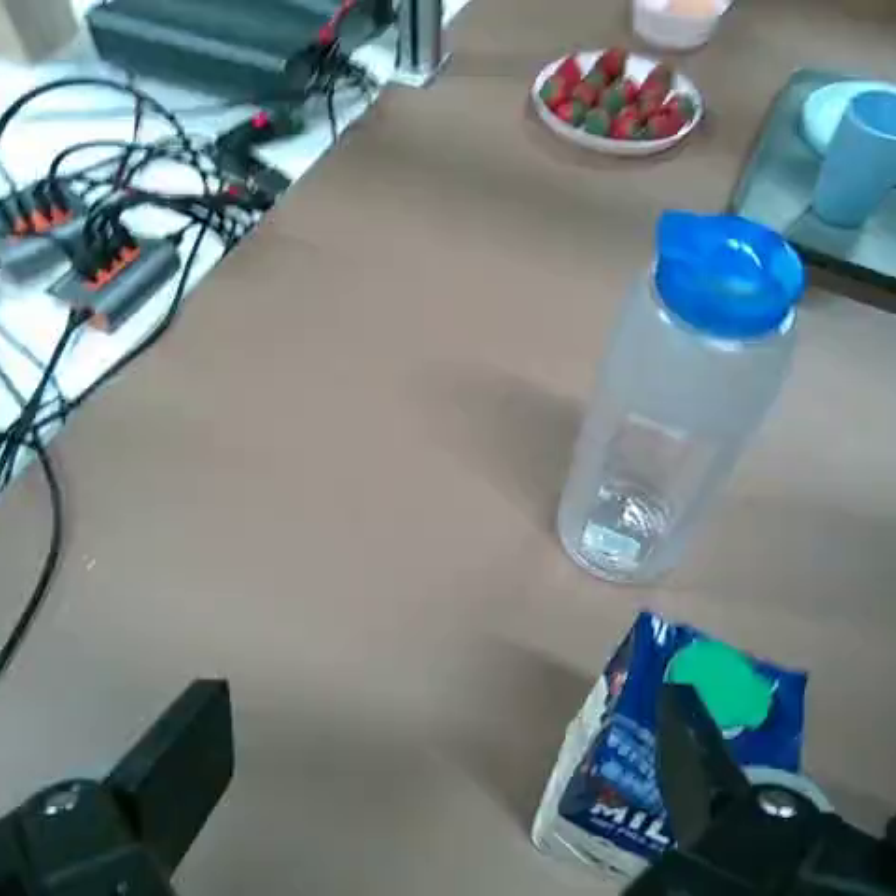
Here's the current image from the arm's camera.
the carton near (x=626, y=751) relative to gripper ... Right 56 millimeters / down 66 millimeters / forward 94 millimeters
